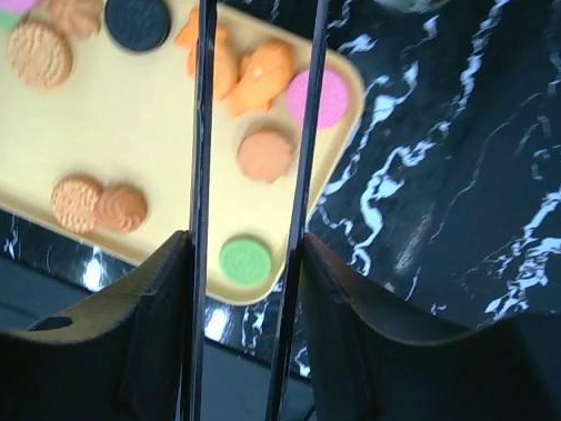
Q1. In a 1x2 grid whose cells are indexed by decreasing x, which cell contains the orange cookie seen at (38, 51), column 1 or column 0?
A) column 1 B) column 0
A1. A)

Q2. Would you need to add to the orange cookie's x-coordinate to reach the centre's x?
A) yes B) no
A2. A)

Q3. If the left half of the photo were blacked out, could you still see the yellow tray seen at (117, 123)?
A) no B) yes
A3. A)

